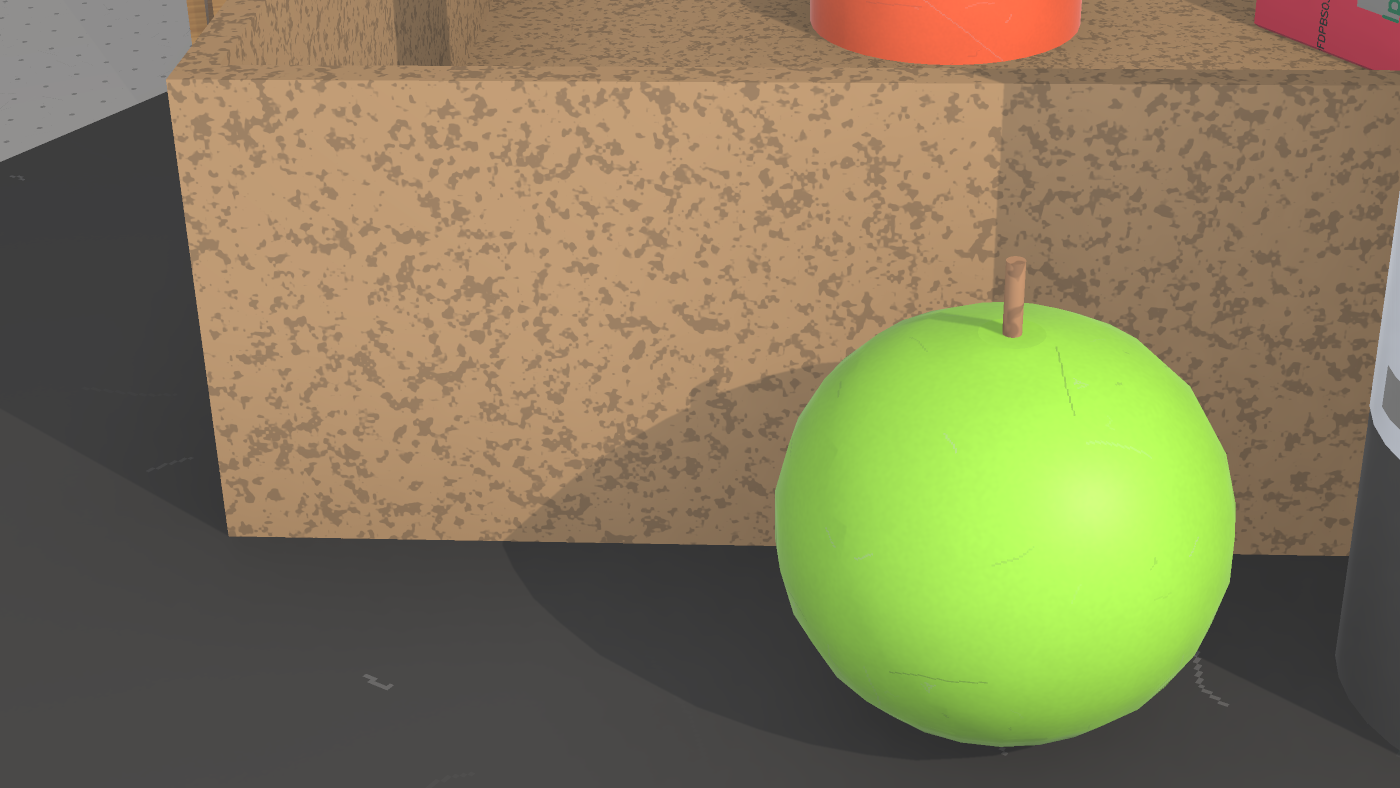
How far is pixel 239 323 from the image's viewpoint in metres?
0.332

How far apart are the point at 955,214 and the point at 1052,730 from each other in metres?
0.076

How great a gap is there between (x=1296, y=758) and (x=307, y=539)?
15.1 cm

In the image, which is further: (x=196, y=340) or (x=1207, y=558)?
(x=196, y=340)

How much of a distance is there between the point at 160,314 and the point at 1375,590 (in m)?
0.230

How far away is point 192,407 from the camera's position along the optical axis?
15.24 inches

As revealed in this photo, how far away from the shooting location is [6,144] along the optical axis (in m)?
2.474

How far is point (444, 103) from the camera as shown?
0.313 meters

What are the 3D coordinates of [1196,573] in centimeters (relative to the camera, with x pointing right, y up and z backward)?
(6.1, -2.2, -27.7)

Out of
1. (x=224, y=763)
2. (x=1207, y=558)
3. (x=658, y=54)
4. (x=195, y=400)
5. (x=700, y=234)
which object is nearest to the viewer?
(x=1207, y=558)

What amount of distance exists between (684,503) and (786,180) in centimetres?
5.5

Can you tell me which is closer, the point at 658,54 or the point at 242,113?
the point at 242,113

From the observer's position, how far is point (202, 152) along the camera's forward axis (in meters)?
0.319

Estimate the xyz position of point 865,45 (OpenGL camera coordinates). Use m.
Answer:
(0.039, 0.082, -0.527)

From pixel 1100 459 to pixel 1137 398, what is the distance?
12mm

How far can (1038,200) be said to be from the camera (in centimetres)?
31.5

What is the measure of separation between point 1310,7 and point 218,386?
29.7cm

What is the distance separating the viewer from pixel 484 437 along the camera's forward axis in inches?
13.33

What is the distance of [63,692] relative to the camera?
0.314m

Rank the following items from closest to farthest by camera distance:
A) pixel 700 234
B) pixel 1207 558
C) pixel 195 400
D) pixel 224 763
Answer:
1. pixel 1207 558
2. pixel 224 763
3. pixel 700 234
4. pixel 195 400

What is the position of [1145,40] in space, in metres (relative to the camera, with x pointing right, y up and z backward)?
(0.106, 0.084, -0.534)

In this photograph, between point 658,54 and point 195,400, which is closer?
point 195,400

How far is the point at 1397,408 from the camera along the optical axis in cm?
28.4
